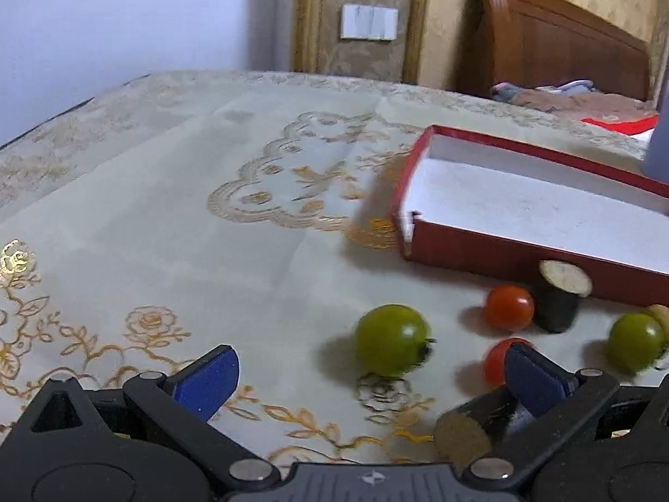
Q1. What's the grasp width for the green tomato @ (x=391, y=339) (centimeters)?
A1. about 3.5 centimeters

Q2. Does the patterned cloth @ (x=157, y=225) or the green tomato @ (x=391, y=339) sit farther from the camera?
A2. the patterned cloth

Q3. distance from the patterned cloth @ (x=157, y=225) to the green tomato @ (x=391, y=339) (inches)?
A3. about 7.6 inches

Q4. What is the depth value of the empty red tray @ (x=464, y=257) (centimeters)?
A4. about 24.7 centimeters

